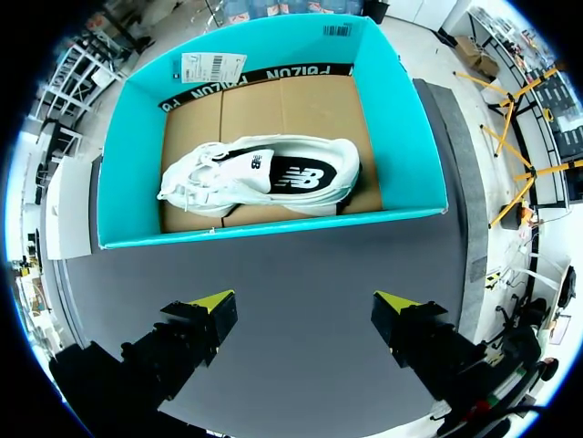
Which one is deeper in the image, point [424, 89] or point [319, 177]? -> point [424, 89]
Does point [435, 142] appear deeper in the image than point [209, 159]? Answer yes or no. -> Yes.
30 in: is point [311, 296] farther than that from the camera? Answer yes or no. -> No.
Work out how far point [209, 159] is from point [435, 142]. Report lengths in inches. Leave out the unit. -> 15.3
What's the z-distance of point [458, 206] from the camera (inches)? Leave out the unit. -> 11.2
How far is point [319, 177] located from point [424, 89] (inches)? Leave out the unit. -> 13.9
